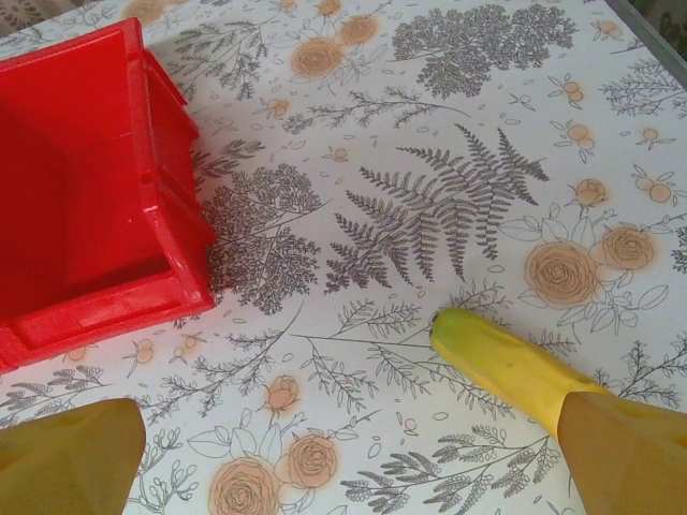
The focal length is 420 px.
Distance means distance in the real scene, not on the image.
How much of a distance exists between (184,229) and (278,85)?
15.2 cm

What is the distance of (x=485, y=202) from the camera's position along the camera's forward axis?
0.26 meters

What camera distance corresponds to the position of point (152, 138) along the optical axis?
22.6 cm

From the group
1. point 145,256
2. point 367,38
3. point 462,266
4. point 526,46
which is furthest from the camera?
point 367,38

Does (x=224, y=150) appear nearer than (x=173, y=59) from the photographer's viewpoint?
Yes

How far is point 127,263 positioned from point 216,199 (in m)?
0.07

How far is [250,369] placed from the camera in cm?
24.7

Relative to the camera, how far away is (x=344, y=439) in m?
0.23

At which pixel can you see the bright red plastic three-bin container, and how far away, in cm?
(96, 193), 30.8 cm

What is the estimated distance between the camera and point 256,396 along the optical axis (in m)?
0.24

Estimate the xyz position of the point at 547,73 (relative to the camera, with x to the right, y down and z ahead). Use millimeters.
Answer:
(141, -129, 291)

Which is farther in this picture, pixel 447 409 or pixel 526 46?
pixel 526 46

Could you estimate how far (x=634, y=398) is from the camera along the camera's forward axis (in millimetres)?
213

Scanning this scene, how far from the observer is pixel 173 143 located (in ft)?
0.89

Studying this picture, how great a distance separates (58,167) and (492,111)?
321 mm

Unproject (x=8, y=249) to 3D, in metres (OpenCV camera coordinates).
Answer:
(-0.202, -0.005, 0.247)

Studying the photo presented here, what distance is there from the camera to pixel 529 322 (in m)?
0.23

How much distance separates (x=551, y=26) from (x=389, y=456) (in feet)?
1.03
